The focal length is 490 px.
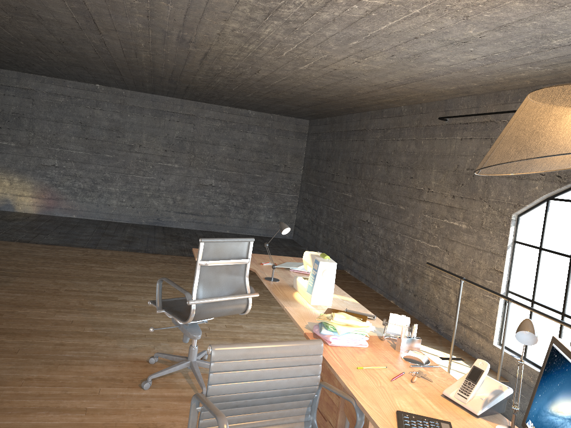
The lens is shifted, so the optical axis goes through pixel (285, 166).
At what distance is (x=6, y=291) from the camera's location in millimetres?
4573

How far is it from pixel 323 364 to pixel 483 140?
121 inches

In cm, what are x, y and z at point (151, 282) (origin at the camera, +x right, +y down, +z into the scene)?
(-151, 131, 555)

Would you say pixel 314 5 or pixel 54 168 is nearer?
pixel 314 5

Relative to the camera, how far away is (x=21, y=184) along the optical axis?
9227 millimetres

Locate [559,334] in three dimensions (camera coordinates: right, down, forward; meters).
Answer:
(2.10, 1.29, 3.77)

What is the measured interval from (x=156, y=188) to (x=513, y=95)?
7.17 meters

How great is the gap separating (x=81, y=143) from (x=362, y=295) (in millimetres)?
6197

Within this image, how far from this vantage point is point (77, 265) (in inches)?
229

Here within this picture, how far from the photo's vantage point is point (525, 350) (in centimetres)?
407

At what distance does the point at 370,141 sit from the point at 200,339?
4.30 meters

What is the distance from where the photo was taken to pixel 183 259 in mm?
6874

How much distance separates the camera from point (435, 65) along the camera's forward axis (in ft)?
13.3

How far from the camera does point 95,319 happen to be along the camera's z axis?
419cm

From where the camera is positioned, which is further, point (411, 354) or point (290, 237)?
point (290, 237)

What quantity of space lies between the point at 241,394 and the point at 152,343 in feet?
7.45

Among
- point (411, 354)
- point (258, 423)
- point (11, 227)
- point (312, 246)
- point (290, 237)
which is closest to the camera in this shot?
point (258, 423)

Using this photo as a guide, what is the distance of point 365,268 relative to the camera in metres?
7.02

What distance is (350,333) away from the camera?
2.33 metres

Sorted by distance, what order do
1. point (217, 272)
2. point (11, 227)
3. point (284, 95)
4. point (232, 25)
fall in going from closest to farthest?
point (217, 272)
point (232, 25)
point (284, 95)
point (11, 227)

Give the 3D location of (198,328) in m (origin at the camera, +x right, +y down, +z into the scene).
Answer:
(-0.61, 1.13, 3.42)

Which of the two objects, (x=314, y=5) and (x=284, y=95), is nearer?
(x=314, y=5)

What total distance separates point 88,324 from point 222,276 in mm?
1584
